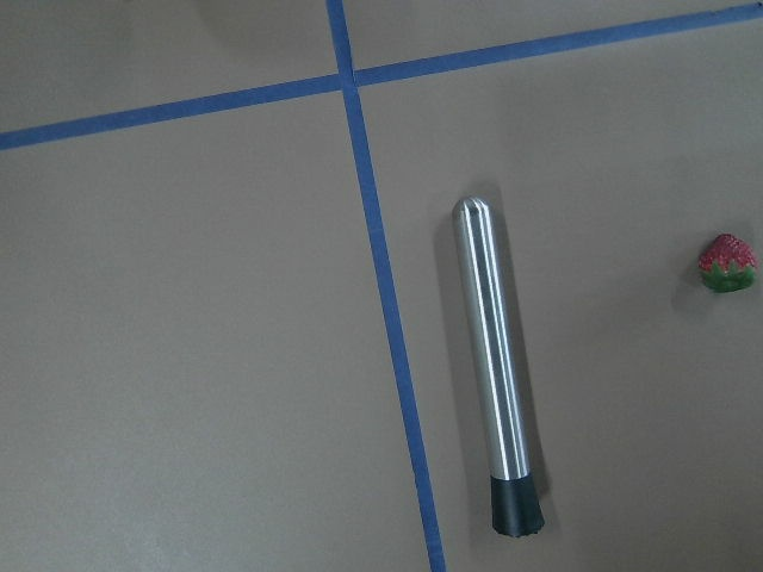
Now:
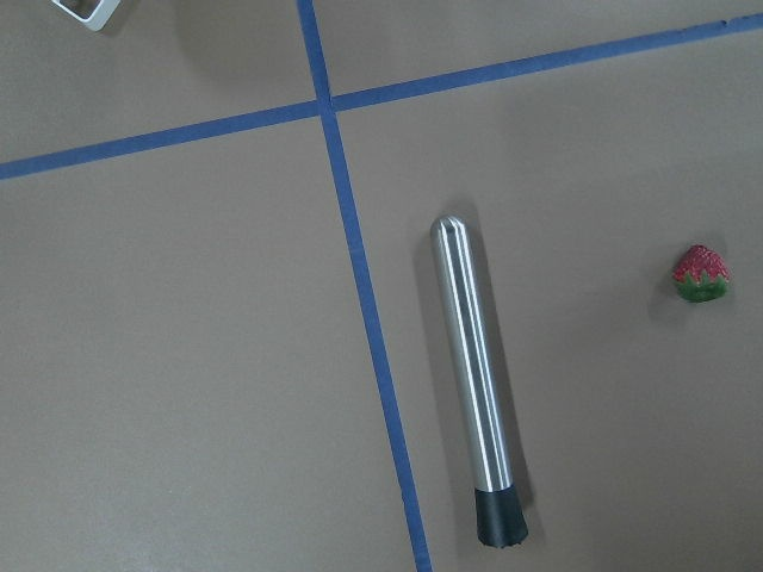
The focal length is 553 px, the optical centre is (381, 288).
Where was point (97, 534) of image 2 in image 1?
[102, 515]
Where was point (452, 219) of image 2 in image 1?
[476, 201]
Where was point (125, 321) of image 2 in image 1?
[136, 297]
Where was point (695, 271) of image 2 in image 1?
[723, 260]
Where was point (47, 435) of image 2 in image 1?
[53, 413]
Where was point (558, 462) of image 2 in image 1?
[576, 453]
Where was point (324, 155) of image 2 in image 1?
[345, 131]
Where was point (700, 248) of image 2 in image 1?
[728, 237]
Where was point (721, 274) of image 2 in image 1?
[750, 264]
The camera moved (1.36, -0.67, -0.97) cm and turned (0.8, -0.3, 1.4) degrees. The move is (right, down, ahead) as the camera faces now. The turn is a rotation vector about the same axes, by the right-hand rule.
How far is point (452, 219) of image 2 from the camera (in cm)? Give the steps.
Same point in image 1: (476, 201)
Lens distortion: small
Corrected for the turn = (476, 201) rotated by (-0.8, 0.3, -1.4) degrees = (477, 206)
Disparity in x = 477 - 452 = 25 px
Pixels from centre = 477 - 381 = 96 px
Depth = (focal length * move right - pixels from centre * move ahead) / disparity = (553 * 1.36 - 96 * (-0.97)) / 25 = (752.08 - (-93.12)) / 25 = 845.2 / 25 = 33.8 cm
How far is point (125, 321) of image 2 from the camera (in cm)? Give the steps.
Same point in image 1: (136, 297)
Lens distortion: small
Corrected for the turn = (136, 297) rotated by (-0.8, 0.3, -1.4) degrees = (140, 311)
Disparity in x = 140 - 125 = 15 px
Pixels from centre = 140 - 381 = -241 px
Depth = (focal length * move right - pixels from centre * move ahead) / disparity = (553 * 1.36 - (-241) * (-0.97)) / 15 = (752.08 - 233.77) / 15 = 518.31 / 15 = 34.6 cm
